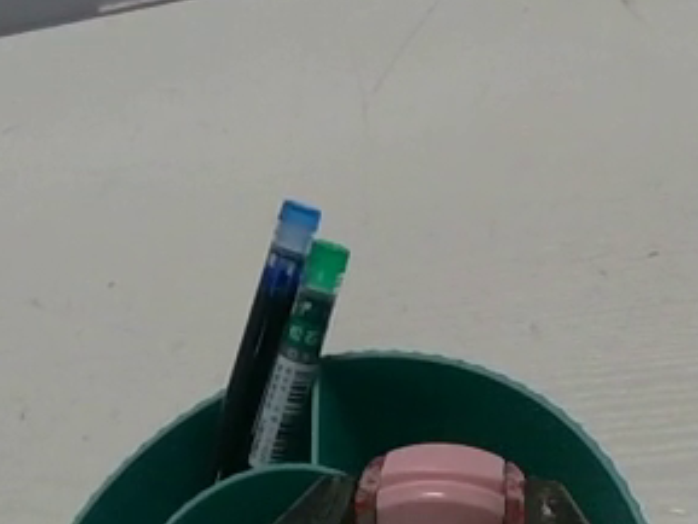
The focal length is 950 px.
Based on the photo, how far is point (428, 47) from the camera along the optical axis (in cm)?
46.1

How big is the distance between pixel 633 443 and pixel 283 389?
5.05 inches

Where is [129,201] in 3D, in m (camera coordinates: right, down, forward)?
(-0.100, -0.026, 0.462)

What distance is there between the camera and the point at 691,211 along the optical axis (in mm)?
350

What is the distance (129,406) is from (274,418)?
0.160 m

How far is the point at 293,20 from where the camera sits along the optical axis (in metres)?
0.510

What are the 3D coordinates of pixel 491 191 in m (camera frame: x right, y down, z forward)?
(0.059, -0.028, 0.390)

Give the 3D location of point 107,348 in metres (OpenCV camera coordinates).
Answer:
(-0.098, 0.037, 0.406)

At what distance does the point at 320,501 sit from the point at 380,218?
0.909 ft

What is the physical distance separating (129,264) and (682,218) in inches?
9.33

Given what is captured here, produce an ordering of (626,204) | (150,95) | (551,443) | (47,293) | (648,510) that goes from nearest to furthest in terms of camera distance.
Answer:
(551,443) < (648,510) < (626,204) < (47,293) < (150,95)

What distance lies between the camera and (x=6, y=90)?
0.555 metres

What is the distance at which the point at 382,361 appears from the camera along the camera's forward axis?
0.782 ft

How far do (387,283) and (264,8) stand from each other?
0.688 ft

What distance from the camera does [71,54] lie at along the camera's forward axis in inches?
21.95

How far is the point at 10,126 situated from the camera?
53.3 cm

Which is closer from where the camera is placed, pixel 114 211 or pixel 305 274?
pixel 305 274

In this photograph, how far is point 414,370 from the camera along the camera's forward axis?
0.781ft

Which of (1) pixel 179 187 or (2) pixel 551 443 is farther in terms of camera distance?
(1) pixel 179 187

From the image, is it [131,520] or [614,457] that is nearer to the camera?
[131,520]

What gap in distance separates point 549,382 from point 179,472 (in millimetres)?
137

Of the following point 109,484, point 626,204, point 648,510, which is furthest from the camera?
point 626,204

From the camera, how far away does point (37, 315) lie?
1.423 ft
